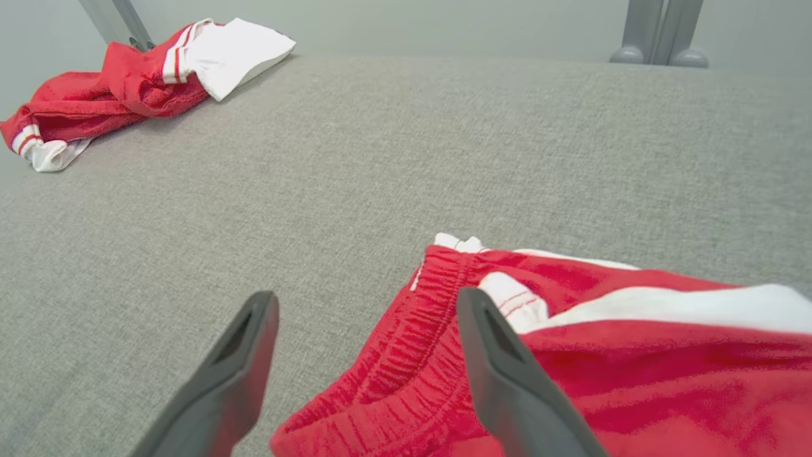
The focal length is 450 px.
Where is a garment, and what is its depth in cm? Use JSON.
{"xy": [150, 85], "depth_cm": 38.1}
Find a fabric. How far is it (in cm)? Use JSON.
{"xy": [20, 358], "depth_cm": 26.8}
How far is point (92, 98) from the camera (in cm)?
41.0
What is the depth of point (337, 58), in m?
0.428
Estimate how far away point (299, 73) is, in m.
0.418
